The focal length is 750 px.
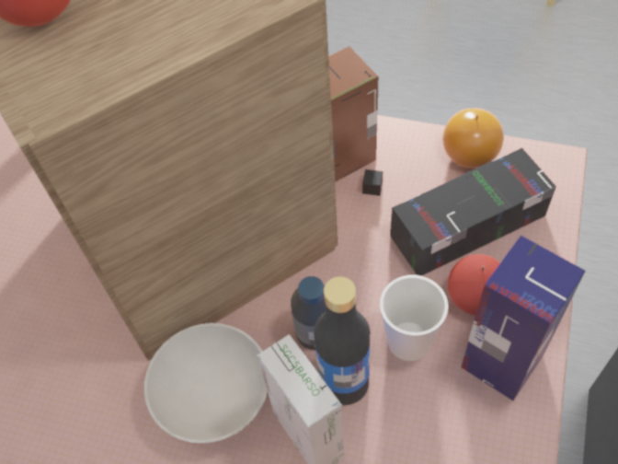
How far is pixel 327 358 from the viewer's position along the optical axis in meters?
0.79

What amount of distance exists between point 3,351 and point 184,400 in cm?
25.5

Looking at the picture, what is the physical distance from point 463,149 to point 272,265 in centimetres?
30.9

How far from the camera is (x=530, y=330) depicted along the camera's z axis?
743 mm

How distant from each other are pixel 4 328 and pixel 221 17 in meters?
0.55

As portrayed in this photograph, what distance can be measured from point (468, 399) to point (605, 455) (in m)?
0.74

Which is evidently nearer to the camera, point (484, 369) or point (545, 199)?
point (484, 369)

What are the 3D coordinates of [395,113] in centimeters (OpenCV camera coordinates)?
(25.9, -35.2, 223.8)

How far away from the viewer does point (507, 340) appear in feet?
2.58

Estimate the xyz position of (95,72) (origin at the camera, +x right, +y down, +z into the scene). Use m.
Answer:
(-0.180, -0.134, 0.626)

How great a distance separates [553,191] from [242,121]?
461 millimetres

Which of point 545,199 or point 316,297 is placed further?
point 545,199

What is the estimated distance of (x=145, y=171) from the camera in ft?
2.24

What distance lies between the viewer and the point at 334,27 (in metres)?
2.46

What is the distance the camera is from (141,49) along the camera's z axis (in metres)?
0.64

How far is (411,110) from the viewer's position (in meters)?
2.24

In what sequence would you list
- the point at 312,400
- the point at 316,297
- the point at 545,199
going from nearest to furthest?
1. the point at 312,400
2. the point at 316,297
3. the point at 545,199

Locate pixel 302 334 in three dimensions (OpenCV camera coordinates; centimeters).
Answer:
(-0.8, 12.4, 90.6)

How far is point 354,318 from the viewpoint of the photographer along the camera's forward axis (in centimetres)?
74.7

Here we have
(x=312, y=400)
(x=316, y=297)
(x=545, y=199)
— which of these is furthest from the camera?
(x=545, y=199)

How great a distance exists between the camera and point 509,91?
2258mm

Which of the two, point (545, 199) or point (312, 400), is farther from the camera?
point (545, 199)

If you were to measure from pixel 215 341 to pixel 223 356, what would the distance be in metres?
0.02
